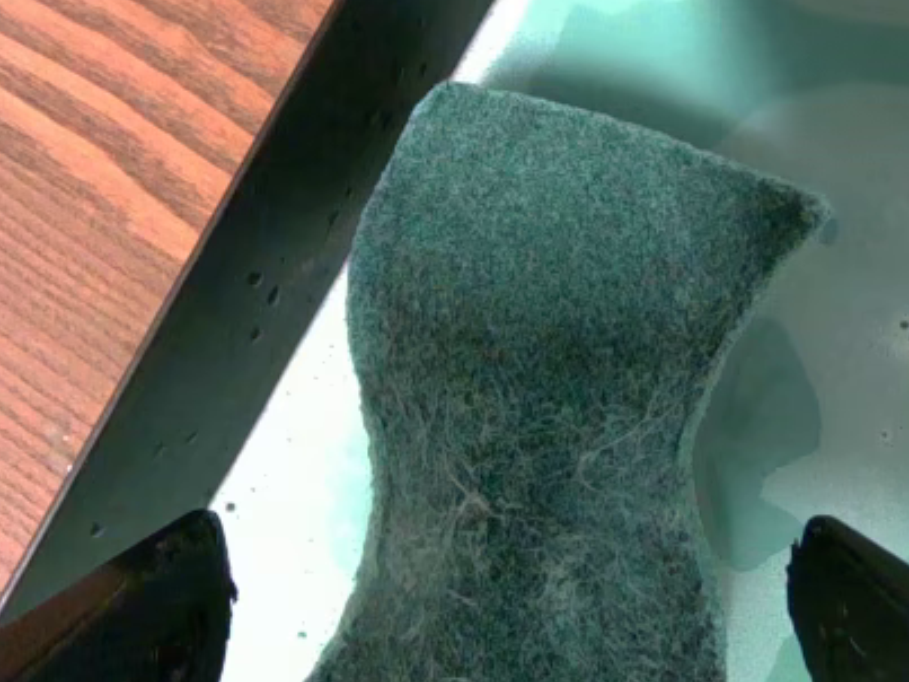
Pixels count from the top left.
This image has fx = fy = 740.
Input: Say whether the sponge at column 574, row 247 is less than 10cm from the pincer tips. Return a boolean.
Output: True
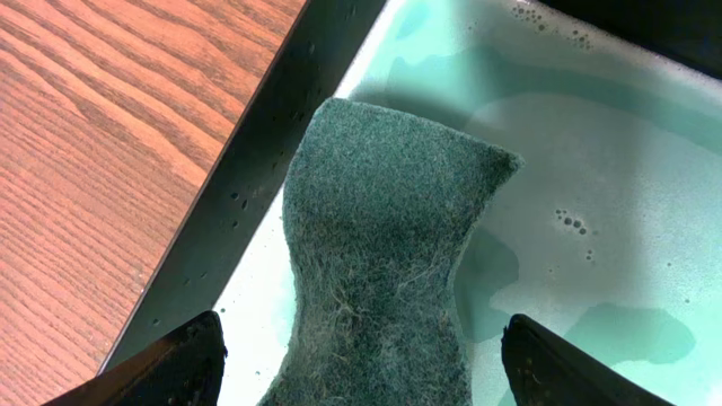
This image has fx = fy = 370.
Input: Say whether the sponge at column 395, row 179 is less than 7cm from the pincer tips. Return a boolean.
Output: True
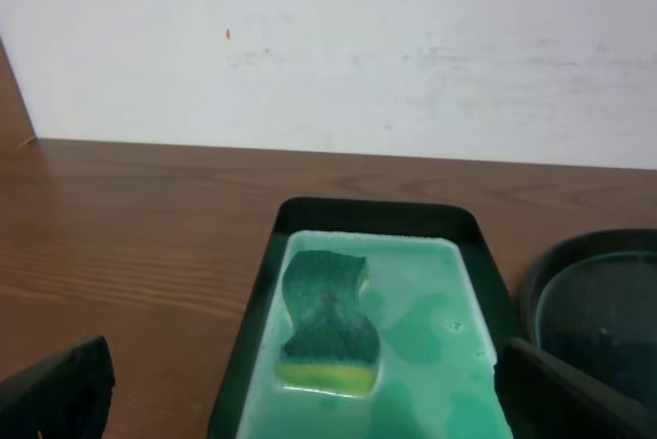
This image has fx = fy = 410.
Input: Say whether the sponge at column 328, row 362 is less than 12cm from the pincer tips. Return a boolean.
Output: False
